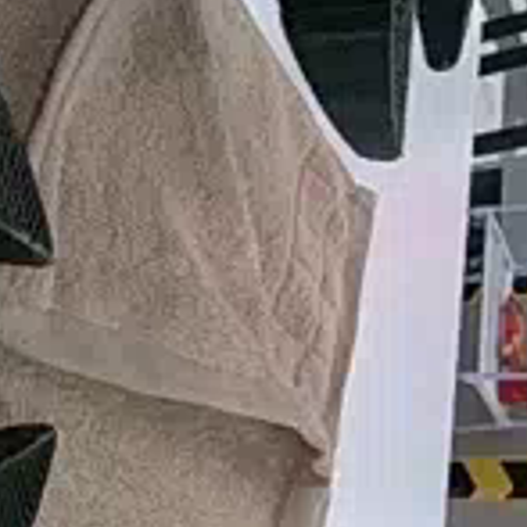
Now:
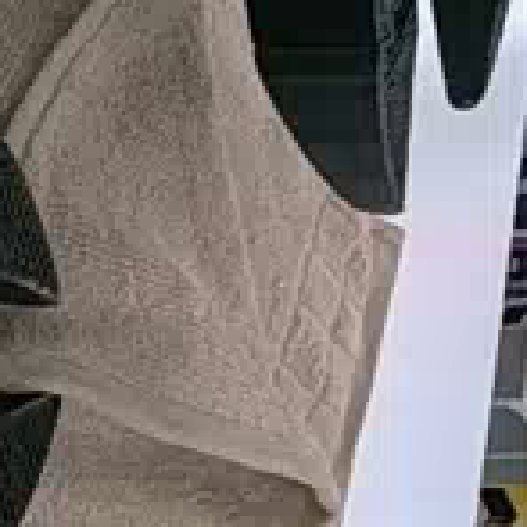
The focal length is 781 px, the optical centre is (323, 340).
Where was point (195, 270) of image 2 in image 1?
[190, 224]
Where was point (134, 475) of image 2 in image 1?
[153, 412]
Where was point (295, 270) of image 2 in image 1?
[283, 226]
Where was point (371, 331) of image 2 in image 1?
[350, 290]
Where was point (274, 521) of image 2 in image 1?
[277, 461]
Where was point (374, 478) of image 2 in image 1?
[359, 428]
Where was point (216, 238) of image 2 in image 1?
[217, 190]
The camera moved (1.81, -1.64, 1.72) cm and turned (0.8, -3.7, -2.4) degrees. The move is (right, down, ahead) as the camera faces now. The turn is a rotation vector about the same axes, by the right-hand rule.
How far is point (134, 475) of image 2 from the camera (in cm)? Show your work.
Match in image 1: (153, 412)
Lens distortion: small
Without the rotation = (153, 412) rotated by (-0.8, 3.7, 2.4) degrees = (202, 416)
Disparity in x = 202 - 134 = 68 px
Pixels from centre = 202 - 323 = -121 px
Depth = (focal length * move right - pixels from centre * move ahead) / disparity = (781 * 1.81 - (-121) * 1.72) / 68 = (1413.61 - (-208.12)) / 68 = 1621.73 / 68 = 23.8 cm
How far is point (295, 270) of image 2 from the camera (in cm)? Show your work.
Match in image 1: (283, 226)
Lens distortion: small
Without the rotation = (283, 226) rotated by (-0.8, 3.7, 2.4) degrees = (338, 237)
Disparity in x = 338 - 295 = 43 px
Pixels from centre = 338 - 323 = 15 px
Depth = (focal length * move right - pixels from centre * move ahead) / disparity = (781 * 1.81 - 15 * 1.72) / 43 = (1413.61 - 25.8) / 43 = 1387.81 / 43 = 32.3 cm
